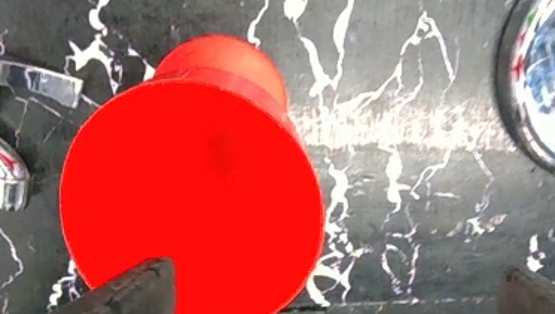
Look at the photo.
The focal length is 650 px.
Prompt: From where this photo was taken, how far away is the spot at column 12, row 3?
(A) 23.8 cm
(B) 34.1 cm
Response: B

Prompt: Determine whether the spot at column 371, row 55 is located at a distance greater than 25 cm from the camera.
(A) Yes
(B) No
Response: A

Prompt: Which is at a greater distance from the camera, the spot at column 203, row 305 or the spot at column 353, row 213?
(A) the spot at column 203, row 305
(B) the spot at column 353, row 213
Response: B

Prompt: How far is the spot at column 119, row 311 from where the picture was taken?
(A) 24.2 cm
(B) 17.0 cm
(C) 8.5 cm
(D) 12.0 cm
Response: D

Prompt: Give the depth of the spot at column 508, row 15 relative to the camera.
(A) 35.4 cm
(B) 12.5 cm
(C) 21.1 cm
Response: A

Prompt: What is the distance between the camera and the spot at column 234, row 130?
(A) 11.0 cm
(B) 20.9 cm
(C) 3.0 cm
(D) 5.8 cm
Response: B

Prompt: In the actual world, the spot at column 508, row 15 is how far from the spot at column 12, row 3?
(A) 227.4 cm
(B) 110.5 cm
(C) 26.1 cm
(D) 53.7 cm
Response: C

